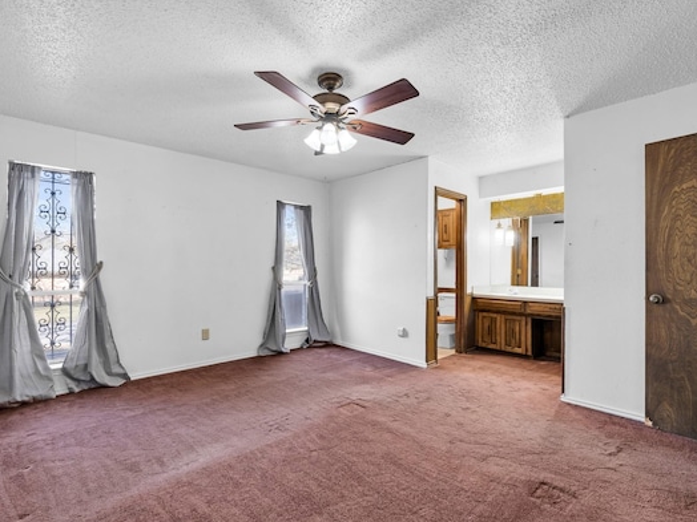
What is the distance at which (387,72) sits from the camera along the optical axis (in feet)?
7.96

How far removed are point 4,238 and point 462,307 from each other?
4.73 m

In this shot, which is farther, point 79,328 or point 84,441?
point 79,328

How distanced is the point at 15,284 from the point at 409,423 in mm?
3386

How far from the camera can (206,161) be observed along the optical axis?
4454 millimetres

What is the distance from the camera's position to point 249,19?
195 cm

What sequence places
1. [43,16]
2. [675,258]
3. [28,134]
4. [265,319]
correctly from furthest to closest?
[265,319] > [28,134] > [675,258] > [43,16]

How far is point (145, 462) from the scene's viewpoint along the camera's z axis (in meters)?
2.26

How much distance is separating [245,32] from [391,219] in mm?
2959

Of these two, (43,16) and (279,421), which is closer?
(43,16)

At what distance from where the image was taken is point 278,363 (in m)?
4.46

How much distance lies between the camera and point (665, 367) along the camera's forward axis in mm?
2547

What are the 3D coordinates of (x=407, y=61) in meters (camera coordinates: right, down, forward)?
(0.36, -1.21, 2.31)

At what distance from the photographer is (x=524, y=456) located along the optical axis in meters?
2.25

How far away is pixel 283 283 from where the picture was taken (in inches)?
199

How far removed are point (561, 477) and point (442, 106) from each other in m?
2.60

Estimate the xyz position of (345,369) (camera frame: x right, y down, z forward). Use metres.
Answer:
(-0.03, 1.20, 4.17)

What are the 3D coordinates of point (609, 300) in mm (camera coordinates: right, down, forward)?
(2036, 311, 2886)

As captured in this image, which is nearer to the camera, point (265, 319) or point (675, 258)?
point (675, 258)

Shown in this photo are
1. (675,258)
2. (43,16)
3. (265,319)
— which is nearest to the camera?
(43,16)

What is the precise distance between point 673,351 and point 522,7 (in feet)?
7.88

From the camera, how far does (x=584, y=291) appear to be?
9.91 ft

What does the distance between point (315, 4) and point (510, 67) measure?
4.22 ft
